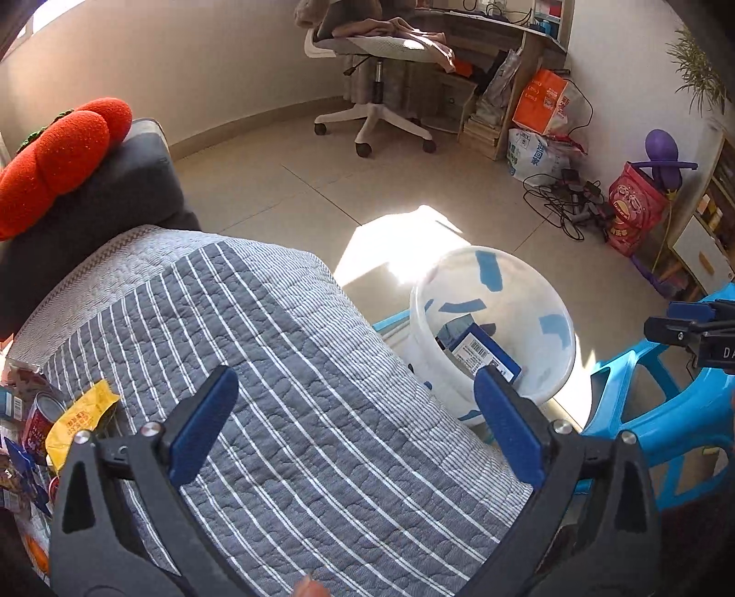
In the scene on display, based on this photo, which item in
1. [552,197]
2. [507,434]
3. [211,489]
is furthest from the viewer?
[552,197]

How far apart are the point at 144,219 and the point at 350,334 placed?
0.387m

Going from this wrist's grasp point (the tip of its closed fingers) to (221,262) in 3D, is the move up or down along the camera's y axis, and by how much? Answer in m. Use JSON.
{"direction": "up", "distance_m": 0.068}

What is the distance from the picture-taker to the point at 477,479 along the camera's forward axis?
0.587 feet

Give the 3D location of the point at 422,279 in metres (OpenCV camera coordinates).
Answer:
(0.068, -0.012, 0.287)

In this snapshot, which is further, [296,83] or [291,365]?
[296,83]

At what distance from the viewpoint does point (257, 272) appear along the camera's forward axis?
30.0 cm

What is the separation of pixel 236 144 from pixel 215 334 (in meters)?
1.397

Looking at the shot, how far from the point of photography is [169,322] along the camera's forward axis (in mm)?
257

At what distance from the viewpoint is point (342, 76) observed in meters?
1.374

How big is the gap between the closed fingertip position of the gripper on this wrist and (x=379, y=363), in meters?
0.121

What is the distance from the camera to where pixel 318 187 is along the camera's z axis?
96.9 centimetres

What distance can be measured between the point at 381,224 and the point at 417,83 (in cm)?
108.1

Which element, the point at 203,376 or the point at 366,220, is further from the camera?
the point at 366,220

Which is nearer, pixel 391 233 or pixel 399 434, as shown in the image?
pixel 399 434

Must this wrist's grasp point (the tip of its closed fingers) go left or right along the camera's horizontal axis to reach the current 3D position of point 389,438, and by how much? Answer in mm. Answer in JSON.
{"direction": "right", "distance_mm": 27}

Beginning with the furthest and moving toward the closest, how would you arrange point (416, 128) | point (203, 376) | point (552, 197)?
point (416, 128)
point (552, 197)
point (203, 376)

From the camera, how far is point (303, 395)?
0.735ft

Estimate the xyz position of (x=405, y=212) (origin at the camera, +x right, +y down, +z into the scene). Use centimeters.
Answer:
(15.8, -25.0, 86.7)

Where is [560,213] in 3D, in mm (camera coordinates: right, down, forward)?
(817, -309, 883)

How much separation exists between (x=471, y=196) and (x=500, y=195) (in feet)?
0.433

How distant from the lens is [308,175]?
1029mm

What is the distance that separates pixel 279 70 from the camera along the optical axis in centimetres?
116.6

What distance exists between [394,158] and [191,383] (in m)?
1.121

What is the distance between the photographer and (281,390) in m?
0.226

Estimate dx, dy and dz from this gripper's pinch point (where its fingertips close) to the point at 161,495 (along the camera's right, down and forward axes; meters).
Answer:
(-0.045, 0.012, -0.091)

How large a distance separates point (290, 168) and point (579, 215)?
3.999 ft
